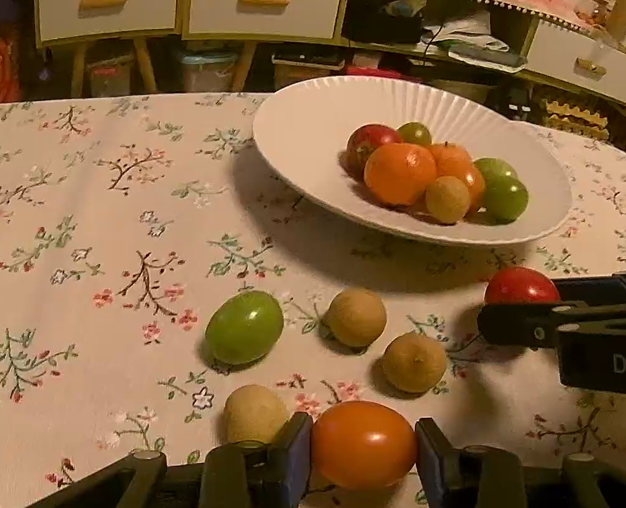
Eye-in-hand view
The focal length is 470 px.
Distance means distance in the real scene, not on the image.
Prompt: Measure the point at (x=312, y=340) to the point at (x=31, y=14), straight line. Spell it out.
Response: Fifty-two inches.

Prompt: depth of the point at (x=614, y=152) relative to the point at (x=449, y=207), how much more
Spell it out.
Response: Eight inches.

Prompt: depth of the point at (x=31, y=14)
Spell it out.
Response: Thirty-nine inches.

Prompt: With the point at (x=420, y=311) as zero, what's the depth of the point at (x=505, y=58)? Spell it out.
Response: Thirty-six inches.

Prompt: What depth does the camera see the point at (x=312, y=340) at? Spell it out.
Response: Eight inches.

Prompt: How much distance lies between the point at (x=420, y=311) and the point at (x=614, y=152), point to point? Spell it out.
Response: Sixteen inches.

